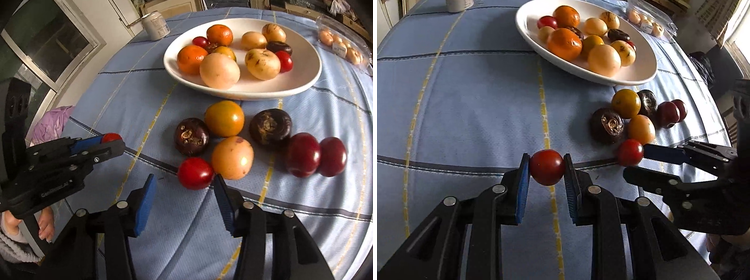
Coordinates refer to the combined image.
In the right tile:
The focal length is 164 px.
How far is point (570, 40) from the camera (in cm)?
18.2
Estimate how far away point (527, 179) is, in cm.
10.3
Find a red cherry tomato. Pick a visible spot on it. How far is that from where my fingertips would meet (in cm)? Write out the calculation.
Where the fingertips would meet: pixel (547, 159), depth ≈ 13.1 cm
Red cherry tomato: pixel (547, 168), depth ≈ 10.6 cm
Forward = object depth - fingertip depth = 10.6 - 13.1 = -2.5 cm
Right of the fingertips ≈ 0.0 cm
Down from the fingertips ≈ 0.0 cm
Straight-line distance = sqrt(forward^2 + right^2 + down^2) = sqrt((-2.5)^2 + 0.0^2 + 0.0^2) = 2.5 cm
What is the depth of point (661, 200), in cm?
15.2
